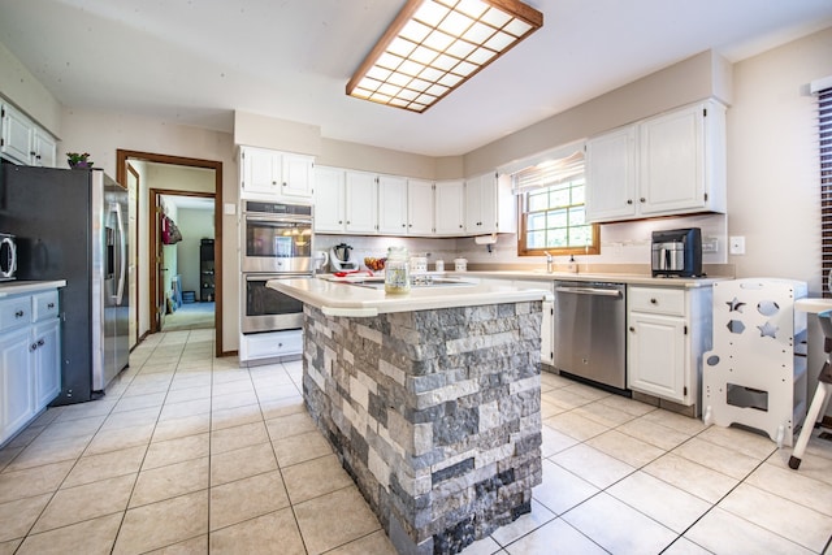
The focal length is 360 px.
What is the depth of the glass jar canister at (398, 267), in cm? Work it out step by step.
Edge pixels: (397, 246), (397, 294)
Real size ≈ 18.2 cm
Size in the image = 294 − 246 = 48 px
Depth = focal length × real size / size in the image = 360 × 18.2 / 48 = 136.5 cm
